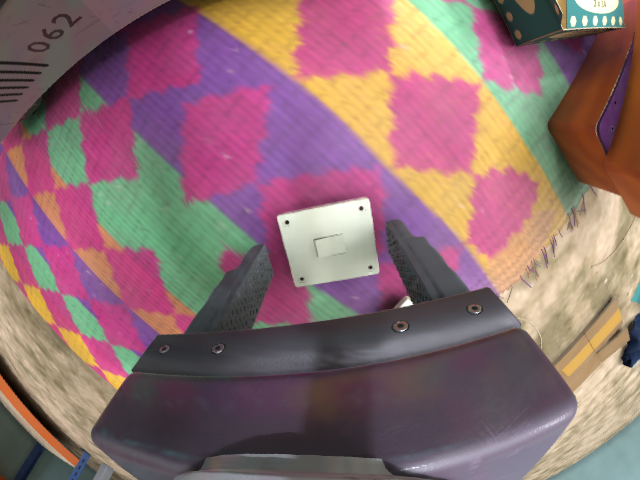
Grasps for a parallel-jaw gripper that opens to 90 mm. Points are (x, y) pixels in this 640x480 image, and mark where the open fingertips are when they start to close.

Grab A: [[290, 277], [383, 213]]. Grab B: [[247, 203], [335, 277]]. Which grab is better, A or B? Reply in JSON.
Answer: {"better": "A", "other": "slips"}

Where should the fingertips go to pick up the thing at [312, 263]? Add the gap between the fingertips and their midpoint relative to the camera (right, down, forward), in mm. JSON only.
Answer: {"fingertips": [[276, 245], [385, 225]], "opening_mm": 85, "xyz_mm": [8, -3, 205]}

